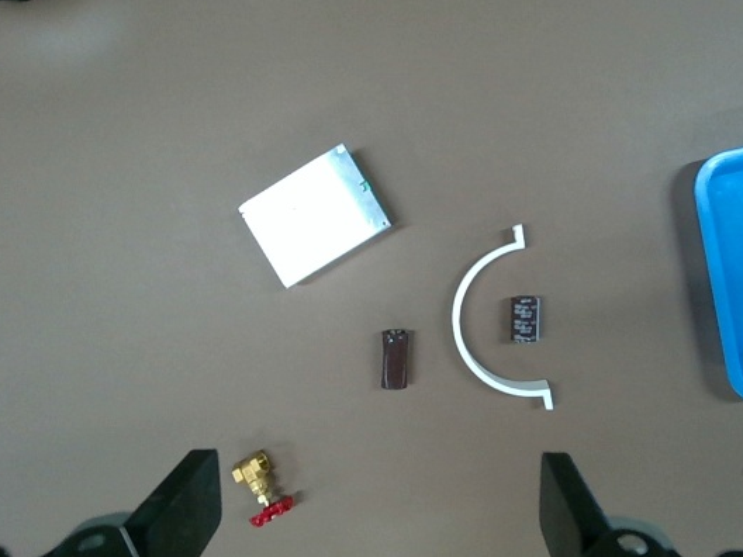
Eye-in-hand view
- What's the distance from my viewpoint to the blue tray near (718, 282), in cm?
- 55.3 centimeters.
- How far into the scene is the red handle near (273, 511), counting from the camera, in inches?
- 23.9 inches.
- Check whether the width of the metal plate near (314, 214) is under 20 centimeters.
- Yep.
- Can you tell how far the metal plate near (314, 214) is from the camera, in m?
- 0.565 meters.
